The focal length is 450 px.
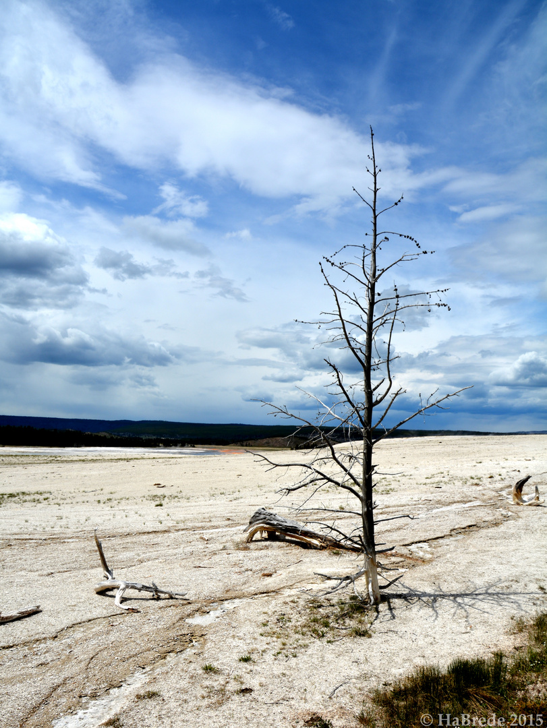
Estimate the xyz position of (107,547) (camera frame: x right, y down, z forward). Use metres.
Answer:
(-4.93, 5.44, 13.29)

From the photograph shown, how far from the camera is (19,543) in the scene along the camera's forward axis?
1393cm

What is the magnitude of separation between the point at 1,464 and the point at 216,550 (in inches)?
1557

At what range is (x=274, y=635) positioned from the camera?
7.27m

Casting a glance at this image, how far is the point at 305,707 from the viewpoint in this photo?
5430mm

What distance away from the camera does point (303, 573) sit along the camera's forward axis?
10.1 metres

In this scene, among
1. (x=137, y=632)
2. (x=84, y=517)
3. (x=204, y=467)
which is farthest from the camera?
(x=204, y=467)

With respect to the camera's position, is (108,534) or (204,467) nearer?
(108,534)

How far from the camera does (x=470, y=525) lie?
13.4 metres

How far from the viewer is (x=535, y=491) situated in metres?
16.9

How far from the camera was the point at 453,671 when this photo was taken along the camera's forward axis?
5.66 meters

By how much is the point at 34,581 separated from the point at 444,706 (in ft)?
30.1

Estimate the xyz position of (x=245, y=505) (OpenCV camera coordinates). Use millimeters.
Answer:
(-1226, 6114, 19359)

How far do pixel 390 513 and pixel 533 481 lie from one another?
28.3 feet

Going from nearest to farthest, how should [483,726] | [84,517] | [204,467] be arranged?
1. [483,726]
2. [84,517]
3. [204,467]

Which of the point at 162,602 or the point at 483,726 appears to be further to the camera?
the point at 162,602

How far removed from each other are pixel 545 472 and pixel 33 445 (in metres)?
77.5

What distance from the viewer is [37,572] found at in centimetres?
1101

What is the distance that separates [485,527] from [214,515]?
9.56m

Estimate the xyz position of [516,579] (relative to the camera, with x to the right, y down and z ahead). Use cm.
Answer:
(492, 437, 907)

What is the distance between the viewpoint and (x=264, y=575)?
10.2 meters

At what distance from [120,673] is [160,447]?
75.4m

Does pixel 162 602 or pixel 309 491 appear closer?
pixel 162 602
